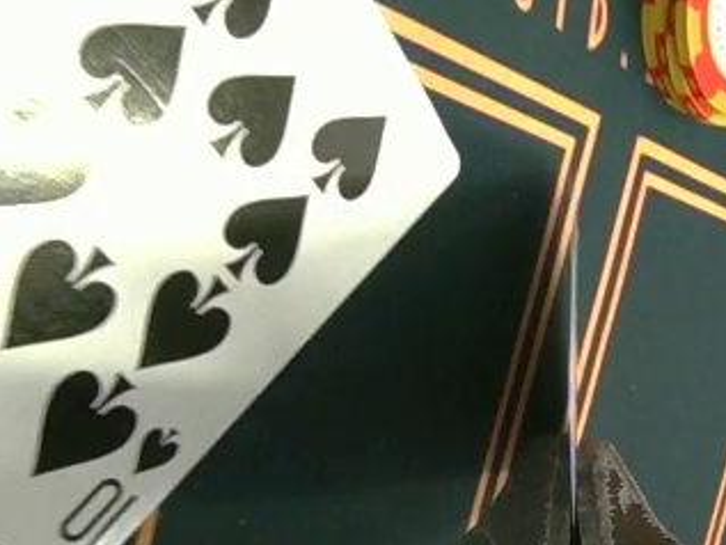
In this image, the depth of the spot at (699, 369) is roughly 228mm.
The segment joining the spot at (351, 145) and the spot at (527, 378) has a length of 62mm.
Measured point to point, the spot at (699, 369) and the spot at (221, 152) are 135mm apart.
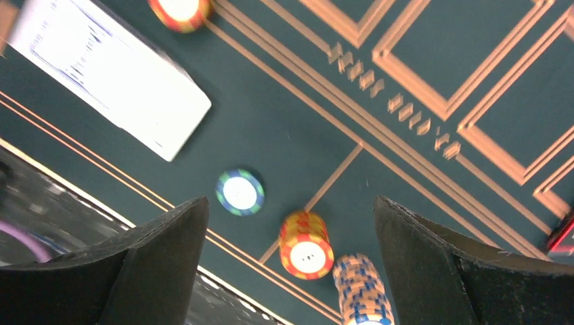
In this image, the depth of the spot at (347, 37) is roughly 220mm.
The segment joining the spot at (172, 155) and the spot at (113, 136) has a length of 63mm.
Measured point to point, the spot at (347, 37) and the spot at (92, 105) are 204mm apart.
